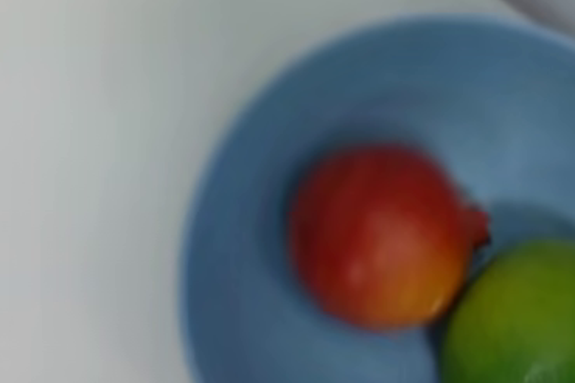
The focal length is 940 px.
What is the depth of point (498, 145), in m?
0.416
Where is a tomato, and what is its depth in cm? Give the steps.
Pixel: (379, 235)
Endpoints: (295, 188), (463, 281)
Apparent size = √((463 − 295)² + (281 − 188)²) = 192 px
True size ≈ 8.0 cm
Depth = focal length × true size / apparent size = 940 × 8.0 / 192 = 39.2 cm
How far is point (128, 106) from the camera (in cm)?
48.5
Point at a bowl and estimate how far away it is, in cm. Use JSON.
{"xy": [268, 228], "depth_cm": 41.6}
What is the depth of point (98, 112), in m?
0.486
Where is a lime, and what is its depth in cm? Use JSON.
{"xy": [530, 340], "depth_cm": 35.6}
